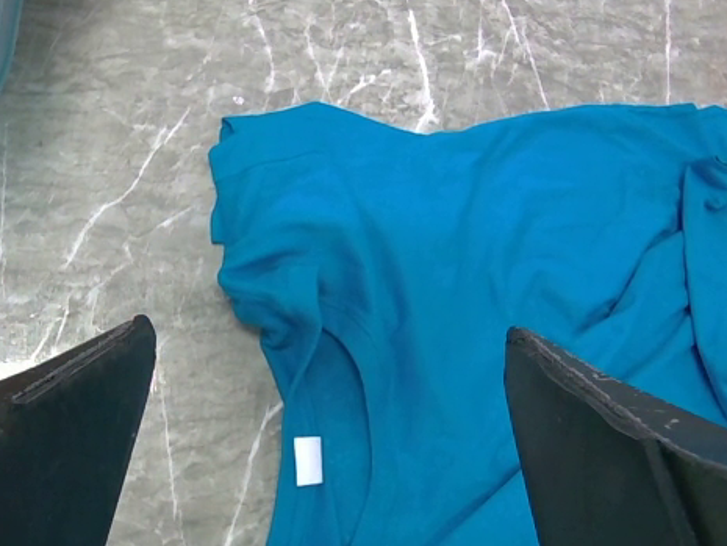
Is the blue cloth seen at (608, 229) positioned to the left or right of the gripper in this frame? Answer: right
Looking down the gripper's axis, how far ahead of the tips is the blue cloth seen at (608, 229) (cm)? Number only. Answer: 25.0
